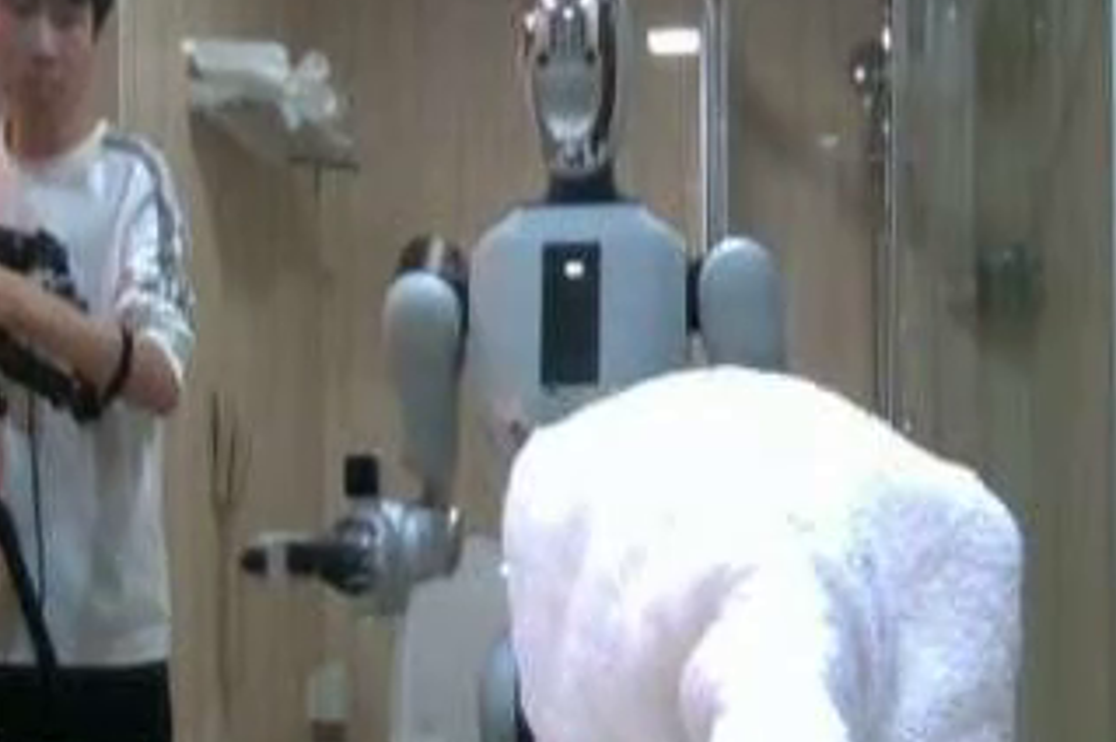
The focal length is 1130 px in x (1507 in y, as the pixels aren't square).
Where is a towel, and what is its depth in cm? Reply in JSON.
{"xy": [757, 621], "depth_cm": 20.4}
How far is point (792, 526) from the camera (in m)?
0.215
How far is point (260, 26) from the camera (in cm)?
273.1
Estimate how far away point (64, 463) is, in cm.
172.7
